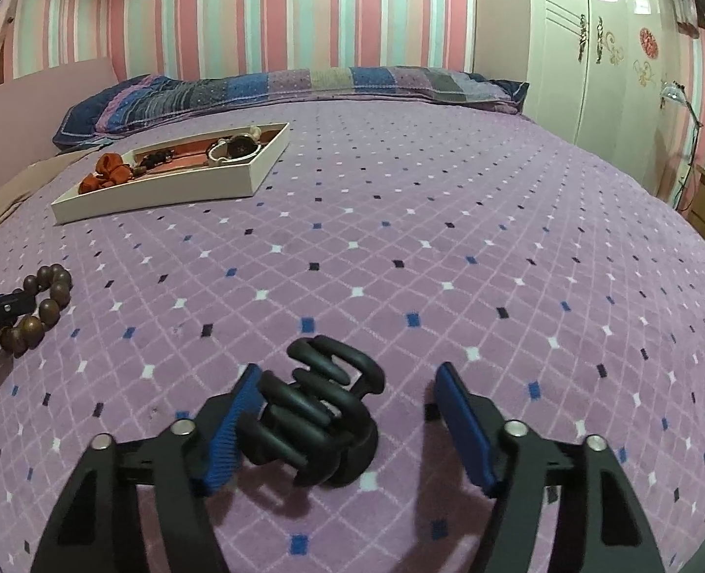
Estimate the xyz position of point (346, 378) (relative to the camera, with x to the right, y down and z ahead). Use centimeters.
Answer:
(-0.2, 2.6, 8.4)

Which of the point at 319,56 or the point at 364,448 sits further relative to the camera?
the point at 319,56

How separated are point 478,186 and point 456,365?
0.263 meters

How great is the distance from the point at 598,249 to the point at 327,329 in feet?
0.885

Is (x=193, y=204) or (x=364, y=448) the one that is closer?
(x=364, y=448)

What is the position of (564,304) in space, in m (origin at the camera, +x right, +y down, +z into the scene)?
(0.140, 0.011, 0.164)

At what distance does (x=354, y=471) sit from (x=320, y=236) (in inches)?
6.39

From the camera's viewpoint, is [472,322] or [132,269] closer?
[472,322]

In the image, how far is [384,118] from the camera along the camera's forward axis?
64.4cm

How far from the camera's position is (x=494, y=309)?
0.162m

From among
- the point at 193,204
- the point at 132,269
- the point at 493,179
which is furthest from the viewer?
the point at 493,179

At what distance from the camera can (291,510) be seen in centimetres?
8.8

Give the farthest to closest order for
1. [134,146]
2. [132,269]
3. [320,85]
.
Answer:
[320,85]
[134,146]
[132,269]

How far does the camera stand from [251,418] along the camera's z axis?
77 mm

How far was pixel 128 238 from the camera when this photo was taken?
227 millimetres

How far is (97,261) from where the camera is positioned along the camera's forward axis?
20.0cm

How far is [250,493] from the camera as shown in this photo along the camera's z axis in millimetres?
90

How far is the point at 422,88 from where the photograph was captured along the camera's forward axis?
103.1 centimetres

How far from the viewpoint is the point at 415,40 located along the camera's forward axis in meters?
1.330

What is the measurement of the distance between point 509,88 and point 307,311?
1550mm

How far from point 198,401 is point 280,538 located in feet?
0.226

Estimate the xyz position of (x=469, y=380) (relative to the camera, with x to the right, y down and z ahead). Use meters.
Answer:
(0.054, 0.042, 0.126)

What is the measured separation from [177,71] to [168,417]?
6.714 feet
